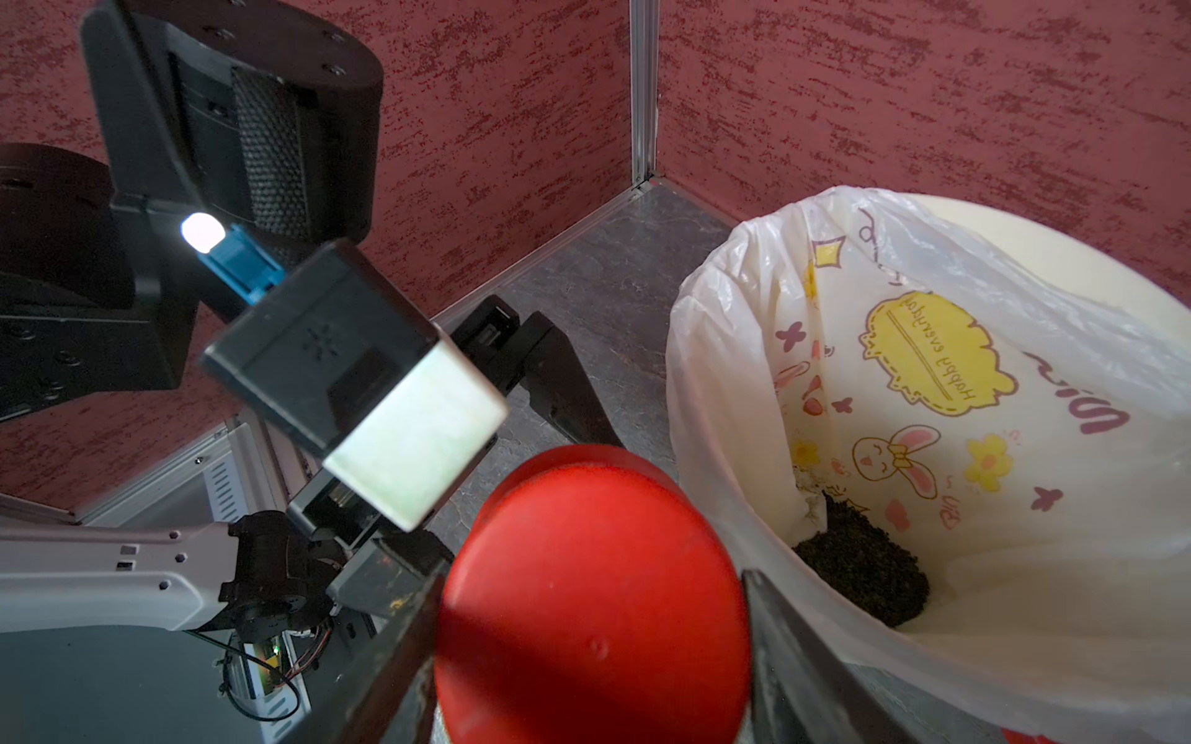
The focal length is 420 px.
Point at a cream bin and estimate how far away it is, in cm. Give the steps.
Pixel: (1063, 257)
Edge pixels: (928, 196), (928, 692)
Span in pixels = 692 - 196 = 496 px
Real span ~ 26.0 cm
Distance = focal length * real span / span in pixels = 420 * 26.0 / 496 = 22.0 cm
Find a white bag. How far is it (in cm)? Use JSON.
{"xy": [742, 385], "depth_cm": 24.9}
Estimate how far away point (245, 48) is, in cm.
11.3
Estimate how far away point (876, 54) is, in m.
0.450
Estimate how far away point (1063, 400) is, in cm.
25.3
